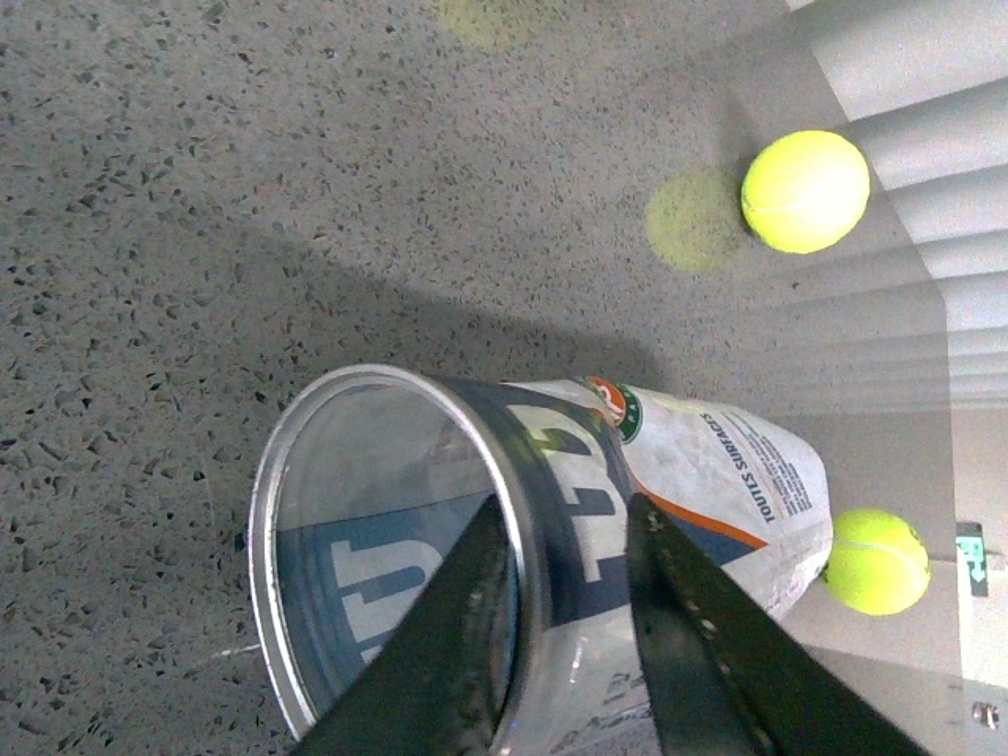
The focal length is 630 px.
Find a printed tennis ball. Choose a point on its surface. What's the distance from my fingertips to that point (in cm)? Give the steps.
Where the fingertips would meet: at (558, 519), depth ≈ 10.2 cm
Printed tennis ball: at (807, 188), depth ≈ 33.4 cm
Ahead = object depth - fingertip depth = 33.4 - 10.2 = 23.2 cm
Right of the fingertips ≈ 15.4 cm
Down from the fingertips ≈ -12.8 cm
Distance = sqrt(ahead^2 + right^2 + down^2) = sqrt(23.2^2 + 15.4^2 + (-12.8)^2) = 30.6 cm
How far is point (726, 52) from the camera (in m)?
0.38
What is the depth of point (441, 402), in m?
0.10
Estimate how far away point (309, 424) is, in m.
0.12
